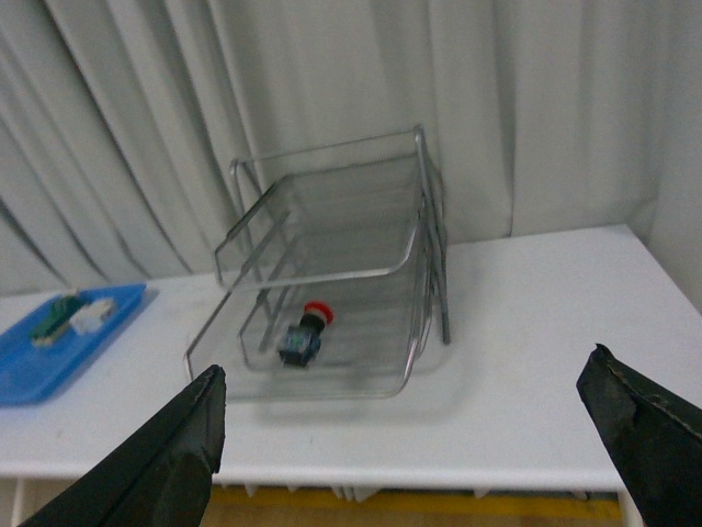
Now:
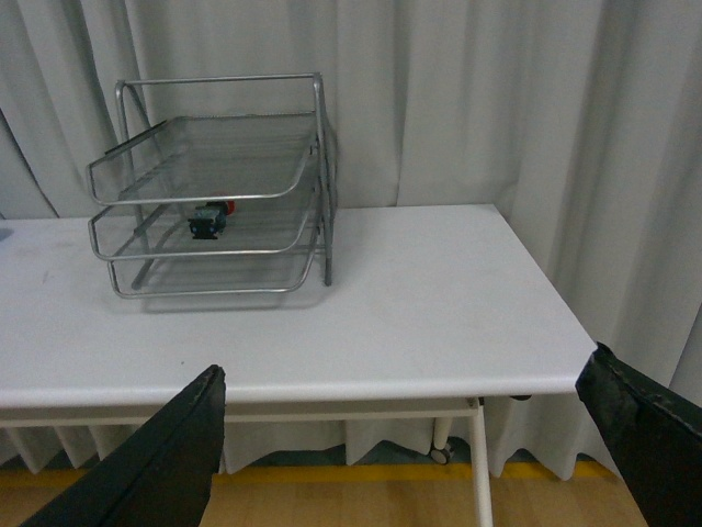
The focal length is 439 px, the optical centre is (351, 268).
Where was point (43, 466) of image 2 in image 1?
hidden
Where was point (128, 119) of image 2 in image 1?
[243, 191]
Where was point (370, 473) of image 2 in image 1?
[501, 505]
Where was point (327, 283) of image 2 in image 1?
[445, 342]
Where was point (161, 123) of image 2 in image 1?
[271, 187]
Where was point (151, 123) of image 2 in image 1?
[263, 189]
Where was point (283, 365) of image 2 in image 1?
[409, 443]
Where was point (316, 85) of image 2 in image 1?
[417, 138]
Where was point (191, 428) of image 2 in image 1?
on the gripper
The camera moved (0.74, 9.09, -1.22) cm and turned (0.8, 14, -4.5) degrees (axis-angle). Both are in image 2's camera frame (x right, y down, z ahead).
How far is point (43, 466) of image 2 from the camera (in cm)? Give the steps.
In image 1: hidden, so can't triangulate
Depth ≈ 117.2 cm
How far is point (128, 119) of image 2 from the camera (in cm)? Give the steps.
In image 1: (243, 191)
Lens distortion: small
With the camera's turn undone = (243, 191) rotated by (-0.8, -14, 4.5) degrees = (127, 177)
Disparity in y = 177 - 119 = 58 px
Pixels from centre = 177 - 268 = -91 px
Depth = (focal length · move down - pixels from centre · move ahead) / disparity = (439 · 9.09 - (-91) · (-1.22)) / 58 = (3990.51 - 111.02) / 58 = 3879.49 / 58 = 66.9 cm
